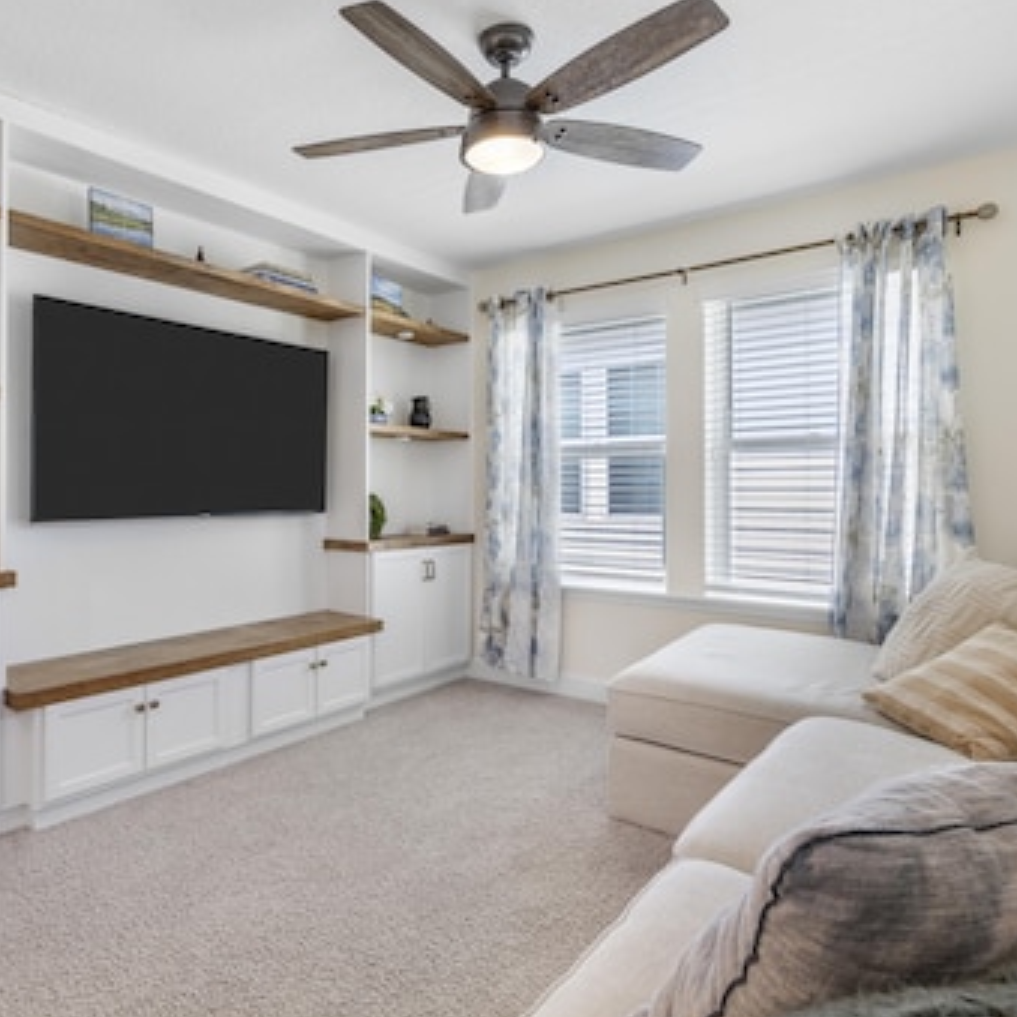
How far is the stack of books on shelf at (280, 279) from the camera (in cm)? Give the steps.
Endpoints: (242, 269), (319, 291)
Real size ≈ 38.4 cm
Size in the image = sqrt((319 - 242)^2 + (291 - 269)^2) = 80 px
Focal length ≈ 750 px
Distance = focal length * real size / size in the image = 750 * 38.4 / 80 = 360.0 cm
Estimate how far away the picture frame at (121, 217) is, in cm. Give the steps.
Endpoints: (86, 207), (155, 227)
Real size ≈ 28.9 cm
Size in the image = sqrt((155 - 86)^2 + (227 - 207)^2) = 72 px
Distance = focal length * real size / size in the image = 750 * 28.9 / 72 = 301.0 cm
